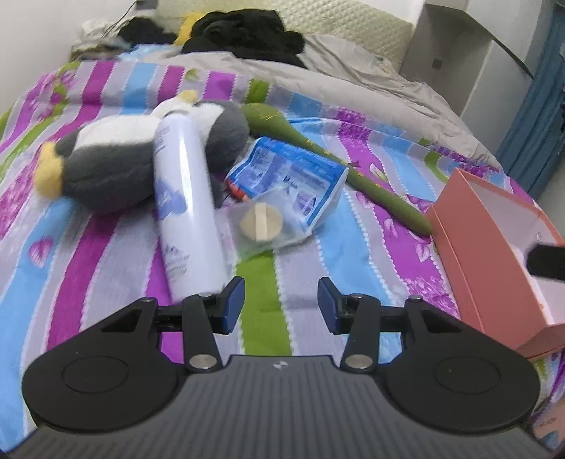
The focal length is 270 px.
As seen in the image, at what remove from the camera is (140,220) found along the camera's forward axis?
300 mm

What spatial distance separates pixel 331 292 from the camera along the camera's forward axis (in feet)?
0.385

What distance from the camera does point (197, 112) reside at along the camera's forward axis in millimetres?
323

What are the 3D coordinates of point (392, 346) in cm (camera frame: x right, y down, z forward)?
(11.6, 13.0, 23.6)

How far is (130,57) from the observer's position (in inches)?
35.59

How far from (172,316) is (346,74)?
102.6 centimetres

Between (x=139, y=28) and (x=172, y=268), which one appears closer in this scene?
(x=172, y=268)

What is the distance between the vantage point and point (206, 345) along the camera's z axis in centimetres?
6.5

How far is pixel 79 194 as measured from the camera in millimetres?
215

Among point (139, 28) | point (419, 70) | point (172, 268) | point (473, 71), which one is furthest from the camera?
point (419, 70)

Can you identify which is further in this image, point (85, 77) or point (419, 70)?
point (419, 70)

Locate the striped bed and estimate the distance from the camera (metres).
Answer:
(105, 282), 0.222 metres

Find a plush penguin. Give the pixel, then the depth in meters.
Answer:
(117,165), 0.238 meters

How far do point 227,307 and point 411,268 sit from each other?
32.2cm

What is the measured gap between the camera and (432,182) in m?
0.546

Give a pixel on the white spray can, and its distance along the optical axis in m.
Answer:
(186,211), 0.238 m

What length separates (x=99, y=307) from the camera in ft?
0.649

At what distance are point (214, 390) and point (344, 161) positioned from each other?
45.7 centimetres

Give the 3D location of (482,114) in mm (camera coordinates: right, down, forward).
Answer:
(1614, -867, 1530)

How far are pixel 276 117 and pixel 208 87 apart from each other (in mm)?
179
